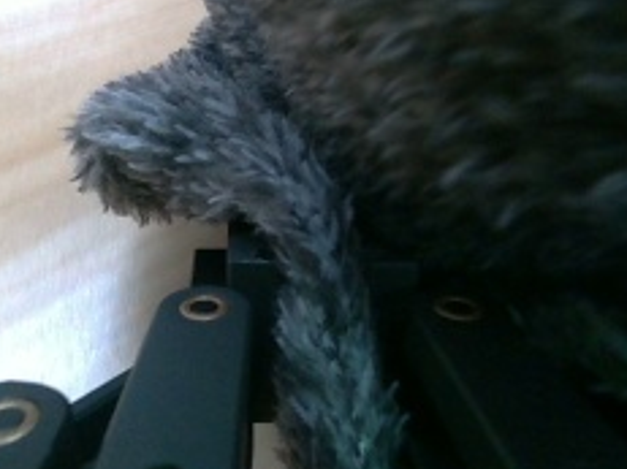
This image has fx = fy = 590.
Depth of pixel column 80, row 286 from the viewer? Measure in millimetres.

130

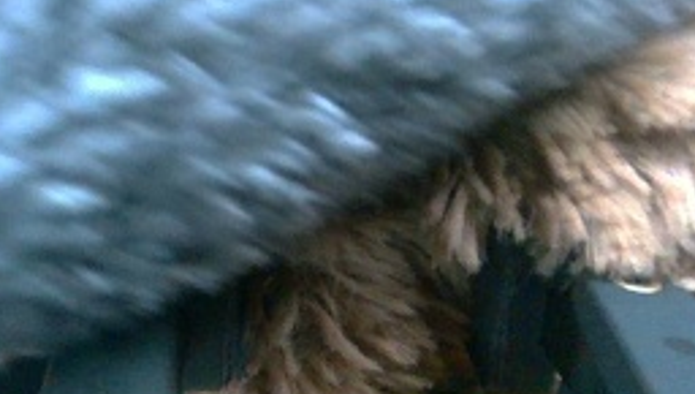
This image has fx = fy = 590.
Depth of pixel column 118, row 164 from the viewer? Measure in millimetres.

65

